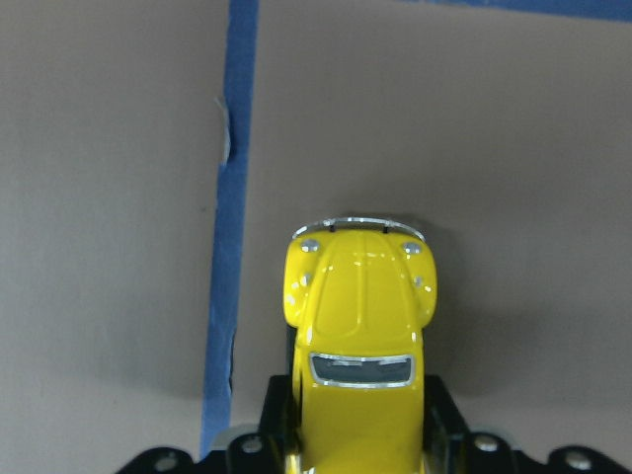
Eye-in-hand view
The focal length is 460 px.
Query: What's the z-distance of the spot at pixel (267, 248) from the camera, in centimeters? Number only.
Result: 16.2
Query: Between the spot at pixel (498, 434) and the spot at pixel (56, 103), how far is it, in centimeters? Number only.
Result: 17.1
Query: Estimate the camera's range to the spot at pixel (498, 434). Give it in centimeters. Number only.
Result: 11.3
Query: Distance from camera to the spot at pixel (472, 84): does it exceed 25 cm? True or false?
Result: false
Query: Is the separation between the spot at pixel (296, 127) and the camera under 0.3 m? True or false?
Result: true
